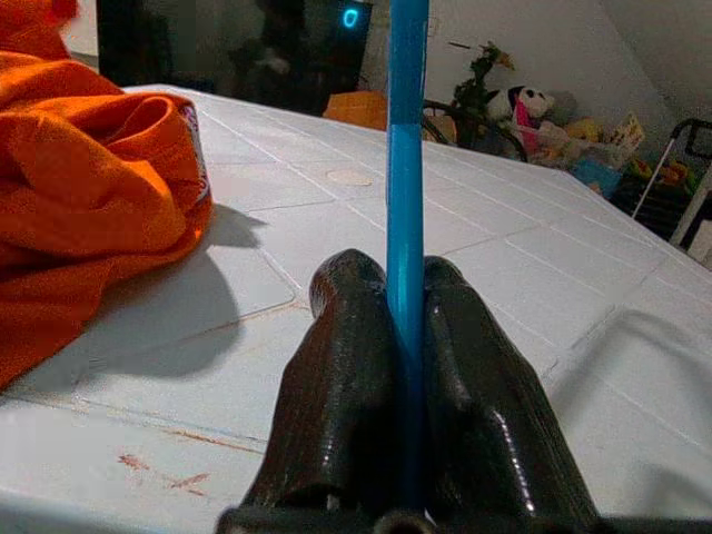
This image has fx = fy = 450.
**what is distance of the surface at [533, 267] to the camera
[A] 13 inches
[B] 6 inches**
[A]

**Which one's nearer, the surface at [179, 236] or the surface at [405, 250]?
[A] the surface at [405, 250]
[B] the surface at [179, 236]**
[A]

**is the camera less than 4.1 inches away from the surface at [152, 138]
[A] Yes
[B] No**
[B]

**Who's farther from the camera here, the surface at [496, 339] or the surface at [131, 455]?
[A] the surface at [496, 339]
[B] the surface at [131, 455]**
[B]

